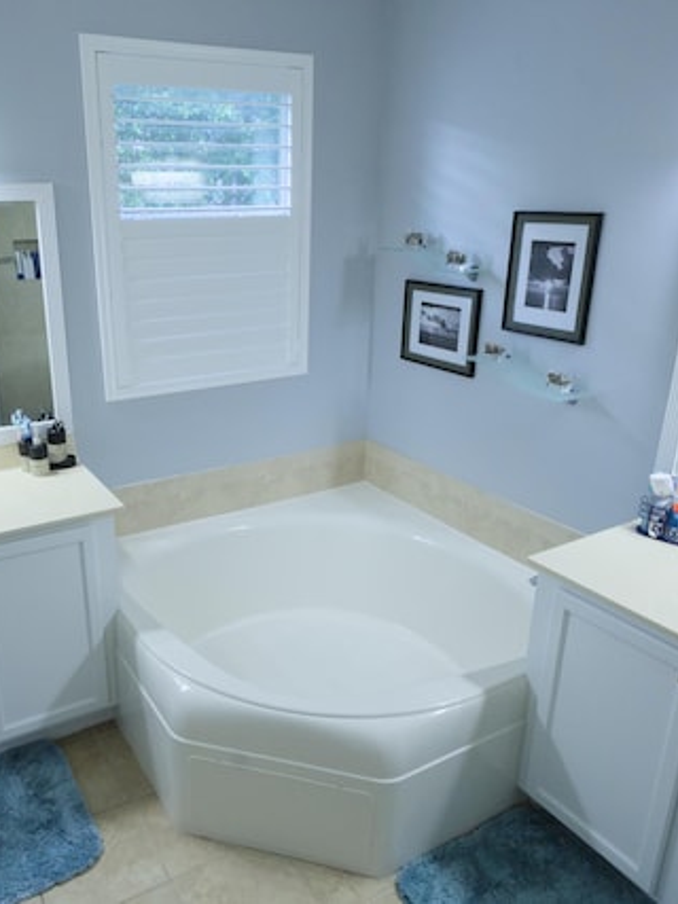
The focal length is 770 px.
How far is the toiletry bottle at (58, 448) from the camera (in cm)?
257.4
